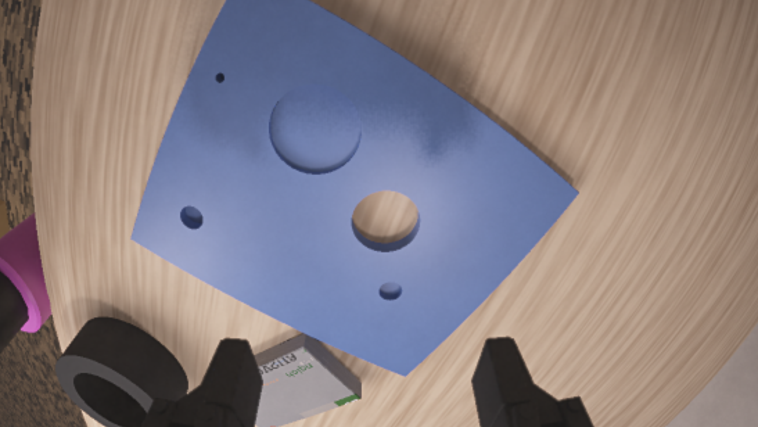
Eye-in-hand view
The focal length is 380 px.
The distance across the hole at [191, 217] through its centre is 15 mm.
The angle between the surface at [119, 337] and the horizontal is 90 deg.
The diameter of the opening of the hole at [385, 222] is 38 mm.
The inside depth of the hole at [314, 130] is 4 mm.
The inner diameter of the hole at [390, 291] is 14 mm.
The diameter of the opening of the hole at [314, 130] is 47 mm.
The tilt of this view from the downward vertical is 26 deg.
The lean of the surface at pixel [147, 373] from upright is 0 deg.
